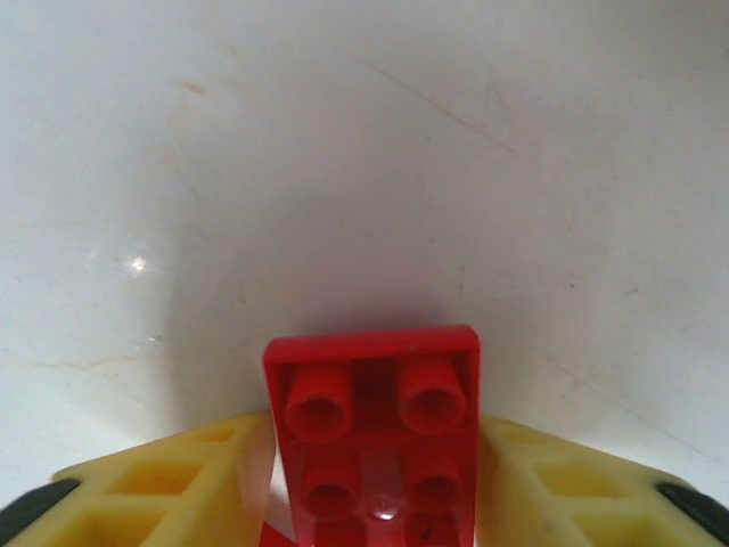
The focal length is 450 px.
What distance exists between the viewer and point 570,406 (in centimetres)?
9.2

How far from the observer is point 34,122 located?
0.068 metres

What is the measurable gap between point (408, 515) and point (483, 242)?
0.049 m

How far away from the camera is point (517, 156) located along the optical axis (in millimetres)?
72

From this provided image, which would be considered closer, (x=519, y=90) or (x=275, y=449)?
(x=519, y=90)

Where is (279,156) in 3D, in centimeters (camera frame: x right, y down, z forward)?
(-1.3, -1.8, 7.1)

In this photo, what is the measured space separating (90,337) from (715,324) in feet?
0.388

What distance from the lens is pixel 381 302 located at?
0.081m

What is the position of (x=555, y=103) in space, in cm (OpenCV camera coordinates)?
(3.0, -2.6, 6.8)

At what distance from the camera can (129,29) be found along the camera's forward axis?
63 millimetres

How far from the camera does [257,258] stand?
3.05 inches

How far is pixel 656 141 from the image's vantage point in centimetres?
7.1

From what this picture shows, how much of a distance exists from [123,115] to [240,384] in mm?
52

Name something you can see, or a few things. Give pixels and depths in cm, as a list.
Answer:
- red lego (374, 422): 7.2 cm

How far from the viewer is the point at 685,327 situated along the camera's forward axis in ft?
0.278

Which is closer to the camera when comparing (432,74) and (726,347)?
(432,74)

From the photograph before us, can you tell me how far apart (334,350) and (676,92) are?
2.58 inches
